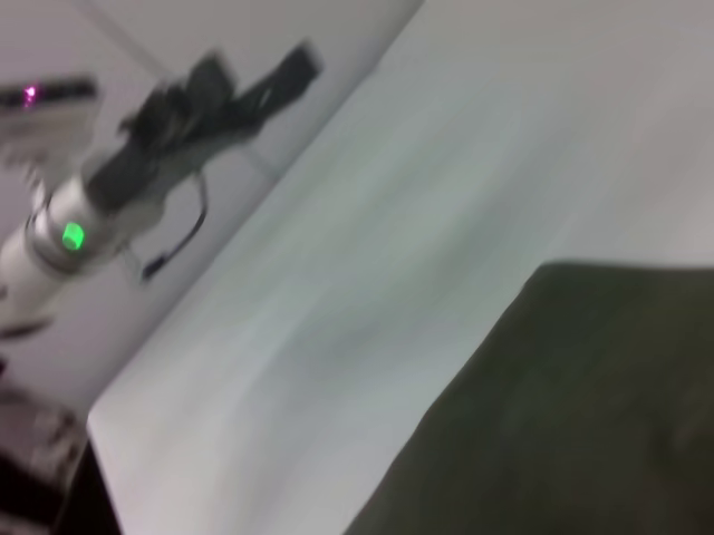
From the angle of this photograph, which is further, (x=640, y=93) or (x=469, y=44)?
(x=469, y=44)

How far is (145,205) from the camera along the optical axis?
0.425m

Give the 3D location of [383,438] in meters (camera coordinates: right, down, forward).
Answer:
(0.012, 0.099, 0.398)

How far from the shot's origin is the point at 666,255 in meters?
0.337

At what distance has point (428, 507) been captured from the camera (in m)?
0.302

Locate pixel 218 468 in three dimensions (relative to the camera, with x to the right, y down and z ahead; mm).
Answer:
(-110, 150, 514)

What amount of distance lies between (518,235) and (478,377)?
5.02 inches

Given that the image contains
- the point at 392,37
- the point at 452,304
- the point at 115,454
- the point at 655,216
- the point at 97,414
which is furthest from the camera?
the point at 392,37

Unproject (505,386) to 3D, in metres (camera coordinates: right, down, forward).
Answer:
(0.068, 0.055, 0.326)

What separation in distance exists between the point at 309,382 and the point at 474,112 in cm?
28.8

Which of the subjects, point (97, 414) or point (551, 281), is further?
point (97, 414)

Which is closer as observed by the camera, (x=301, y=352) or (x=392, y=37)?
(x=301, y=352)

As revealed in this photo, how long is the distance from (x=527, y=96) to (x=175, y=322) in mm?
500

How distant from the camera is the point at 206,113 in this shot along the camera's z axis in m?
0.366

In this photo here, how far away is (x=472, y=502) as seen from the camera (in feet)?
0.941

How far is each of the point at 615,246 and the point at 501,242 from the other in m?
0.091

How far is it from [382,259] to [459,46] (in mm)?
328

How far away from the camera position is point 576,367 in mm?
311

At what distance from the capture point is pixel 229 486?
48.5cm

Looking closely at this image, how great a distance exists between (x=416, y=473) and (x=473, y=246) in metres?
0.190

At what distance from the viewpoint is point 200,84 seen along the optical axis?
0.355 m

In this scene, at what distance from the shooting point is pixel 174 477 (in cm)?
55.5

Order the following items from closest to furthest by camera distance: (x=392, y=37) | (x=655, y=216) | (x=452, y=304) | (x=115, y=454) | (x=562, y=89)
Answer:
(x=655, y=216) < (x=452, y=304) < (x=562, y=89) < (x=115, y=454) < (x=392, y=37)
